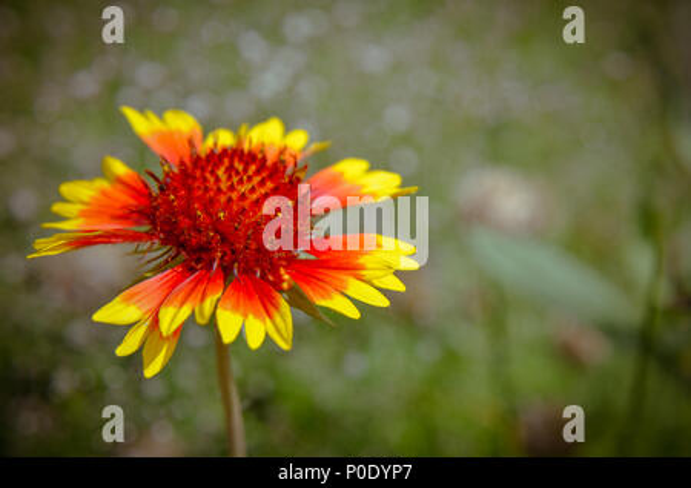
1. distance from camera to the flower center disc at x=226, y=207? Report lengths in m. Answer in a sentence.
From the lens, the flower center disc at x=226, y=207 is about 0.137 meters away.
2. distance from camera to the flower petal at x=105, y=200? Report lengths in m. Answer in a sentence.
From the lens, the flower petal at x=105, y=200 is about 0.146 meters away.
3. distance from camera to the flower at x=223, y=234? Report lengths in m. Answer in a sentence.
From the lens, the flower at x=223, y=234 is about 0.135 meters away.
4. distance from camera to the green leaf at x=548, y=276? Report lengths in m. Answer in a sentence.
From the lens, the green leaf at x=548, y=276 is about 0.178 meters away.
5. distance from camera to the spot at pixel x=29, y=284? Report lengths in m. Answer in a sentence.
From the lens, the spot at pixel x=29, y=284 is about 0.210 meters away.
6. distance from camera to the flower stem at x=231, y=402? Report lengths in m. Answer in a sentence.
From the lens, the flower stem at x=231, y=402 is about 0.131 meters away.
